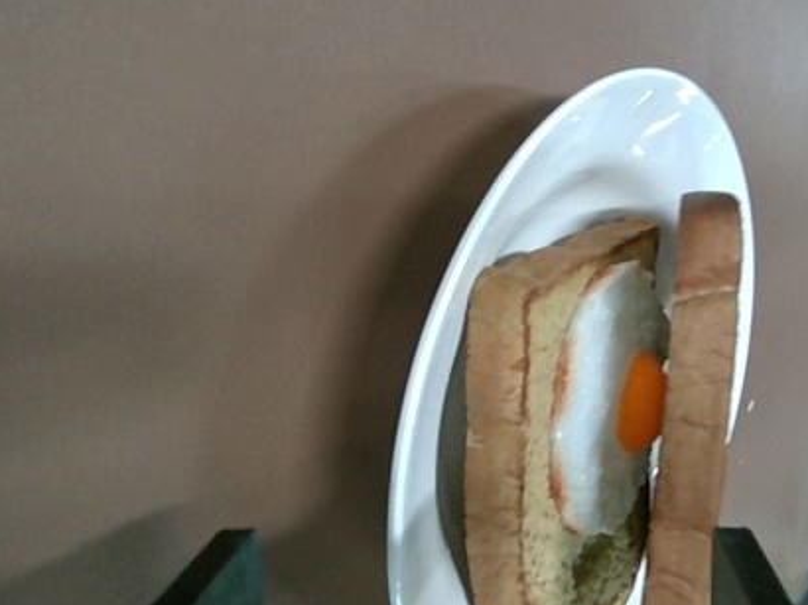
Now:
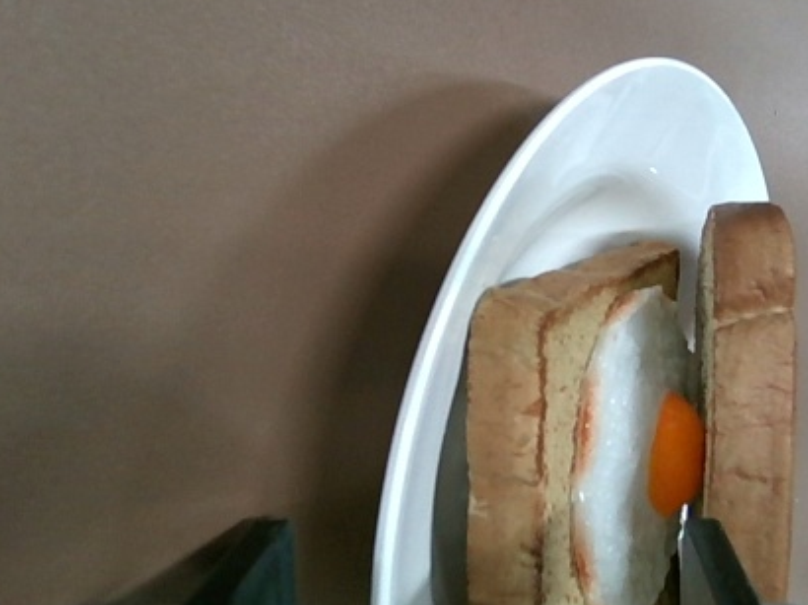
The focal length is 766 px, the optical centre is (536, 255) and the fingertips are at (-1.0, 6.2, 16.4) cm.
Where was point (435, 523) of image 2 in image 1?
[440, 452]
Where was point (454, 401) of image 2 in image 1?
[456, 356]
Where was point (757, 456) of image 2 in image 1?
[701, 407]
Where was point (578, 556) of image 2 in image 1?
[555, 482]
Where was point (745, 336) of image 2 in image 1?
[697, 310]
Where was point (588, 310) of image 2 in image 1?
[569, 284]
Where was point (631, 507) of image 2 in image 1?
[602, 444]
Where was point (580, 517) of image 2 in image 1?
[557, 451]
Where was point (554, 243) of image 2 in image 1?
[550, 220]
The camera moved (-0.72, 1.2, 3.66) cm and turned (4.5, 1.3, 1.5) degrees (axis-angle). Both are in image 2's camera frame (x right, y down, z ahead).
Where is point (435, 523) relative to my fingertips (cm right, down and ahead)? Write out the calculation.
Same point in image 1: (440, 452)
Lens distortion: small
Corrected for the turn = (440, 452) rotated by (-4.5, -1.3, -1.5) degrees = (426, 521)
Parallax in x = 426 − 435 = -9 px, too small to triangulate
Depth ≈ 16.3 cm
Right of the camera = (x − centre x) × depth ÷ focal length = (435 − 536) × 16.3 ÷ 766 = -2.1 cm
Down from the camera = (y − centre y) × depth ÷ focal length = (523 − 255) × 16.3 ÷ 766 = 5.7 cm
Offset = (right, down, depth) − fingertips = (-2.1, 5.7, 16.3) − (-1.0, 6.2, 16.4) = (-1.1, -0.5, -0.1) cm
Is that point where the fingertips would close? yes
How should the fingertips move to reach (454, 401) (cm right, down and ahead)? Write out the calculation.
Same point in image 1: (456, 356)
Lens distortion: small
Corrected for the turn = (456, 356) rotated by (-4.5, -1.3, -1.5) degrees = (441, 421)
Parallax in y = 421 − 401 = 20 px
Pixels from centre = 421 − 255 = 166 px
Depth = (focal length × move down − pixels from centre × move ahead) ÷ parallax = (766 × 1.2 − 166 × 3.66) ÷ 20 = (919.2 − 607.56) ÷ 20 = 311.64 ÷ 20 = 15.6 cm
Right of the camera = (x − centre x) × depth ÷ focal length = (454 − 536) × 15.6 ÷ 766 = -1.7 cm
Down from the camera = (y − centre y) × depth ÷ focal length = (401 − 255) × 15.6 ÷ 766 = 3.0 cm
Offset = (right, down, depth) − fingertips = (-1.7, 3.0, 15.6) − (-1.0, 6.2, 16.4) = (-0.7, -3.2, -0.8) cm
Is that point where the fingertips would close? no
